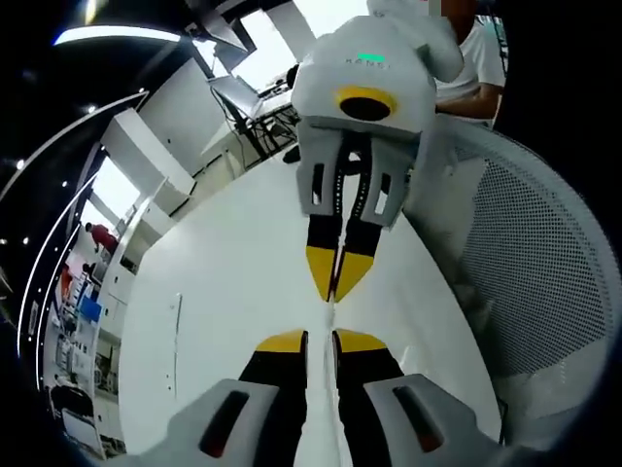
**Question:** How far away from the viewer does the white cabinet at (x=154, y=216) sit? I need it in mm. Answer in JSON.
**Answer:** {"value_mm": 2474}

